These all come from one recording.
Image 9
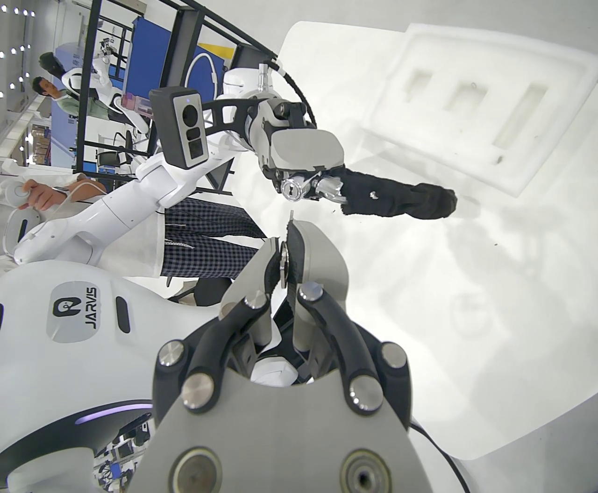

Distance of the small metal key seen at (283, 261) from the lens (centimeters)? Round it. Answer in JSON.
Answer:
{"result_cm": 11}
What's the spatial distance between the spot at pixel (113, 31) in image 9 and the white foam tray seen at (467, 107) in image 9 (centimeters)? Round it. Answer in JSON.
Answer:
{"result_cm": 330}
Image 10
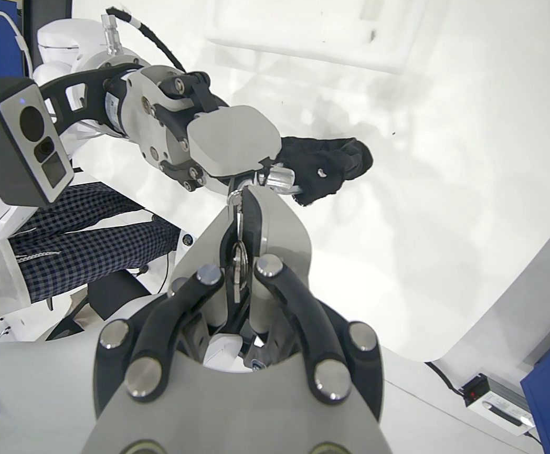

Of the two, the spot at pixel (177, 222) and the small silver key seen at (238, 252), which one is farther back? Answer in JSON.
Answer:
{"result": "spot at pixel (177, 222)"}
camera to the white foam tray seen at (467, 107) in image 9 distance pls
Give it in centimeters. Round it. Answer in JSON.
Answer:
{"result_cm": 34}
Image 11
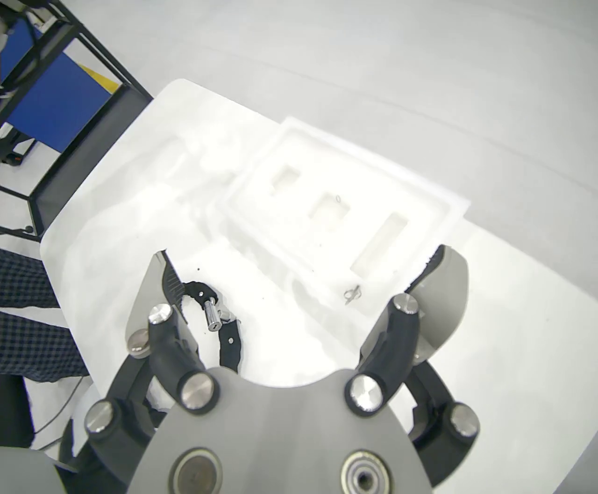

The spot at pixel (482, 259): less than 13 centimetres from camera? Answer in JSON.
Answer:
{"result": false}
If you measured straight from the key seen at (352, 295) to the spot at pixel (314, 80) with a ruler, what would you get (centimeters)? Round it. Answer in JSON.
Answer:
{"result_cm": 133}
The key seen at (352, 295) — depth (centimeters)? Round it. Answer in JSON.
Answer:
{"result_cm": 27}
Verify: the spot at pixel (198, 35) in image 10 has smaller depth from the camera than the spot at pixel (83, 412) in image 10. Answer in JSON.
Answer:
{"result": false}
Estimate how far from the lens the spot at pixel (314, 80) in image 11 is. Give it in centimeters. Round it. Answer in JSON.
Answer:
{"result_cm": 122}
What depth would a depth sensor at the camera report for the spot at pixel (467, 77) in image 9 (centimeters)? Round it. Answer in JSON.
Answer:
{"result_cm": 33}
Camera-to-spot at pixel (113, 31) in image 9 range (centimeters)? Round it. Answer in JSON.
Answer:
{"result_cm": 209}
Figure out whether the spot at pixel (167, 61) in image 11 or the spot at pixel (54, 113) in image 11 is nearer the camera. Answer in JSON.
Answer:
{"result": "spot at pixel (54, 113) in image 11"}
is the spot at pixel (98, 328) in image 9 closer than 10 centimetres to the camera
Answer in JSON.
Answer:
{"result": false}
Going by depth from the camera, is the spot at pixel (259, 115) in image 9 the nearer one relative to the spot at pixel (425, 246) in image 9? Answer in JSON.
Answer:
{"result": true}
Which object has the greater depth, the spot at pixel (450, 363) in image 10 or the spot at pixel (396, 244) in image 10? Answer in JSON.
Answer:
{"result": "spot at pixel (450, 363) in image 10"}
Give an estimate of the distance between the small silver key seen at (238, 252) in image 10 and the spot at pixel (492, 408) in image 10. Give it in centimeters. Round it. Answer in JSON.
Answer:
{"result_cm": 142}
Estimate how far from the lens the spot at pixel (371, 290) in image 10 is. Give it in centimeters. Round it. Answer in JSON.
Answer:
{"result_cm": 46}
